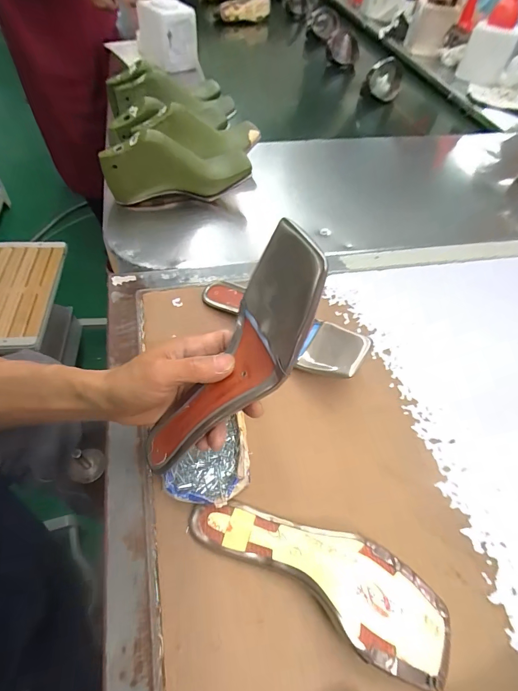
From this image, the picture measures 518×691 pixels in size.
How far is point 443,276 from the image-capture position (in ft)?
1.811

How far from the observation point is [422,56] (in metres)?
1.199

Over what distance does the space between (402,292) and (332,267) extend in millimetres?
110

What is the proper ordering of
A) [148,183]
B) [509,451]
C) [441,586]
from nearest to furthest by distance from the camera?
[441,586] → [509,451] → [148,183]

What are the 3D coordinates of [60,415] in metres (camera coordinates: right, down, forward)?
(-0.176, 0.065, 0.297)

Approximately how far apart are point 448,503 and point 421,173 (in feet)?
3.099

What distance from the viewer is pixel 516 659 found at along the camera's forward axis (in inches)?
9.79

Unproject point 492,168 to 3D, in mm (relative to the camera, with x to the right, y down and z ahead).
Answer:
(698, -509, 1125)

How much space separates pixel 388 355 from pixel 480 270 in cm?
25.1

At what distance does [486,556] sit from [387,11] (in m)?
1.808

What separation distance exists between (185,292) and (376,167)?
732 millimetres

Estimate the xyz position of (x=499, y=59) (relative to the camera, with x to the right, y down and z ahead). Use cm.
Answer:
(63.8, -74.1, 104.3)

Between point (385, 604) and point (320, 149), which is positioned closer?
point (385, 604)

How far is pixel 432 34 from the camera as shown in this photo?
120.5 centimetres

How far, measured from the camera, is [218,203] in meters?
0.645

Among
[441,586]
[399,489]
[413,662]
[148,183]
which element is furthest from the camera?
[148,183]

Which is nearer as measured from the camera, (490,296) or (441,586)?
(441,586)

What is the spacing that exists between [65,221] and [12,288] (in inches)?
42.25

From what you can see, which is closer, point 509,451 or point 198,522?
point 198,522

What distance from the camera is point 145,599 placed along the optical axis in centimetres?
25.2

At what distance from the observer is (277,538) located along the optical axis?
28.1 cm

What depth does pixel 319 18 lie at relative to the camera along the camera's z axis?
55.59 inches

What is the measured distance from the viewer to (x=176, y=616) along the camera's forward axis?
249 millimetres
